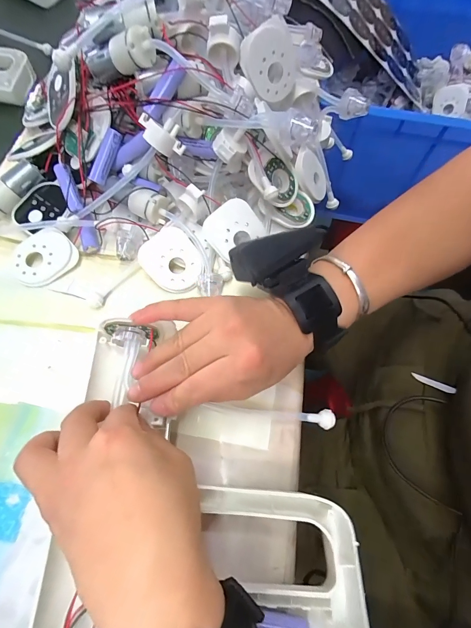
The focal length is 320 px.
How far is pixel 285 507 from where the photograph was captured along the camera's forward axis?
21.7 cm

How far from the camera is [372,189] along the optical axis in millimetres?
603

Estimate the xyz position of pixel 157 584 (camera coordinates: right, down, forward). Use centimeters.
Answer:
(-3.2, 11.1, 13.1)

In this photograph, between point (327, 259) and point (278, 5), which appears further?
point (278, 5)

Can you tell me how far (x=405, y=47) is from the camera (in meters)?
0.578

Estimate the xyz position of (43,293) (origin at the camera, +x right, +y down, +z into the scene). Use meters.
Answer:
(-0.171, -0.018, 0.286)

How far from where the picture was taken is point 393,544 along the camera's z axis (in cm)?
32.4

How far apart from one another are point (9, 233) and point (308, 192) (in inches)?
11.85

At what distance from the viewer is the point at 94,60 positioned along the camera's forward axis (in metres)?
0.275

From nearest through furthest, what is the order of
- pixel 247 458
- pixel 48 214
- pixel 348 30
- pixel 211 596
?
1. pixel 211 596
2. pixel 247 458
3. pixel 48 214
4. pixel 348 30

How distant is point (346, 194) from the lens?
2.042 ft

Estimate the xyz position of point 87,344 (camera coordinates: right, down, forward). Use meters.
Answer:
(-0.122, 0.026, 0.265)

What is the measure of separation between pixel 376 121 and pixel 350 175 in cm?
11.3

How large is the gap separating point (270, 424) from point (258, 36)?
12.45 inches

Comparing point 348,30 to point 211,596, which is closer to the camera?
point 211,596

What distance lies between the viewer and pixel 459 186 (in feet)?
0.764

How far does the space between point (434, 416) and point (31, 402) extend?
1.117ft

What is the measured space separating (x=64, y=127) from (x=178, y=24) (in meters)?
0.134

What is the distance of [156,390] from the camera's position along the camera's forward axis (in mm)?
207

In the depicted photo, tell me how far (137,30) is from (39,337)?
25.8 cm

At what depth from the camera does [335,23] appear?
49.4 centimetres

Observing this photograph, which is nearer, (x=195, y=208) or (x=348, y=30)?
(x=195, y=208)

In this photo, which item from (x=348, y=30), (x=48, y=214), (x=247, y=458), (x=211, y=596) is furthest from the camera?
(x=348, y=30)
